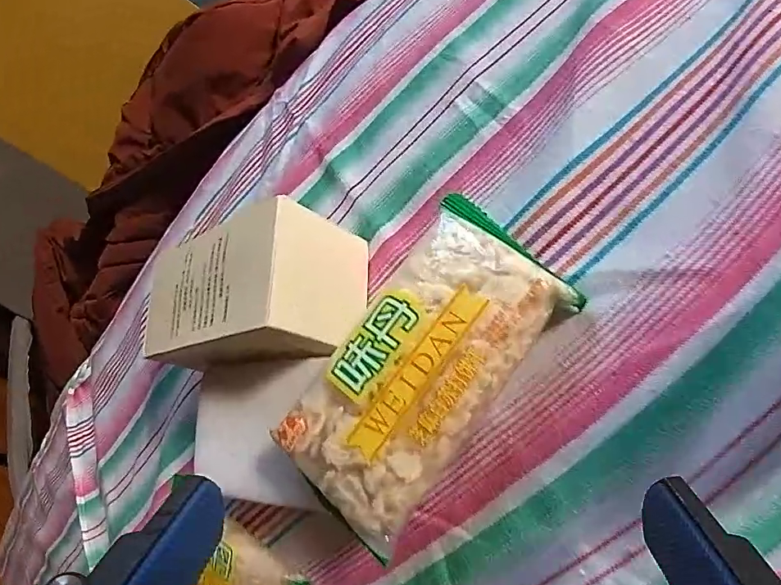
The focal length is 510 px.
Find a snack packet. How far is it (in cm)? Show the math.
Pixel: (395, 403)
Edges: (325, 499), (518, 246)
Apparent size = √((518 − 325)² + (499 − 246)²) = 318 px
Real size ≈ 9.8 cm
Distance = focal length × real size / apparent size = 510 × 9.8 / 318 = 15.7 cm
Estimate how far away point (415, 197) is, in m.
0.201
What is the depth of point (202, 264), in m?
0.190
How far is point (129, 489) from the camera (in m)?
0.284
